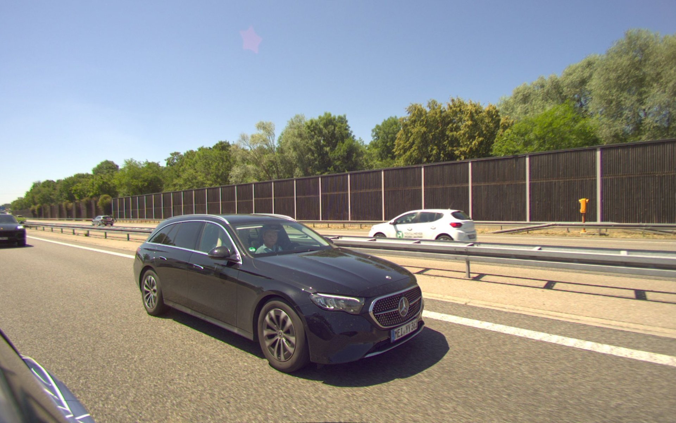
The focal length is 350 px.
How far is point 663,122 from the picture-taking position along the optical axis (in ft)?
95.5

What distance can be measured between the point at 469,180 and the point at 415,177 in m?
4.61

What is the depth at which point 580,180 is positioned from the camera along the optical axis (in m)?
22.6

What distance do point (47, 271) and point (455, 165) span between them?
1018 inches

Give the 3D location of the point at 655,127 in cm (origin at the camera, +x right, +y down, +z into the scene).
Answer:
(2670, -669, 2905)

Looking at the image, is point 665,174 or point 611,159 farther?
point 611,159

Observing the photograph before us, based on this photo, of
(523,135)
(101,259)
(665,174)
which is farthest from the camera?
(523,135)

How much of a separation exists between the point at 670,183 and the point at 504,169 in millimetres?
8862

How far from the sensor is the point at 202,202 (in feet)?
178

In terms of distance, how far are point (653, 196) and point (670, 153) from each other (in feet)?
7.95

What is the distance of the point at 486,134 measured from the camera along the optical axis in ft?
97.8

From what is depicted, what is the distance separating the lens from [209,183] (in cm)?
6671

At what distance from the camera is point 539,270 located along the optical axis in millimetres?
7991

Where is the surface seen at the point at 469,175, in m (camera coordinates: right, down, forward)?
(10.58, -2.66, 27.24)

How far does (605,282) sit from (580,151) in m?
19.8

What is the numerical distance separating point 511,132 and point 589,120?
16.3 ft

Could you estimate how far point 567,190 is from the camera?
2308cm

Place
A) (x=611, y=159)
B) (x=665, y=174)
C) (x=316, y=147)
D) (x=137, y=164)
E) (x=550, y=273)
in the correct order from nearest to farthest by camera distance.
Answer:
(x=550, y=273), (x=665, y=174), (x=611, y=159), (x=316, y=147), (x=137, y=164)

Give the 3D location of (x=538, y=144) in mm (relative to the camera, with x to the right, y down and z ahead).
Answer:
(14447, -4479, 24675)

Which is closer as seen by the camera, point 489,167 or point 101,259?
point 101,259

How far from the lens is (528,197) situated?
24562 mm

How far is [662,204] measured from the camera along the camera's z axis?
2011 centimetres

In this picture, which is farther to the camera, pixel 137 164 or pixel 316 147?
pixel 137 164
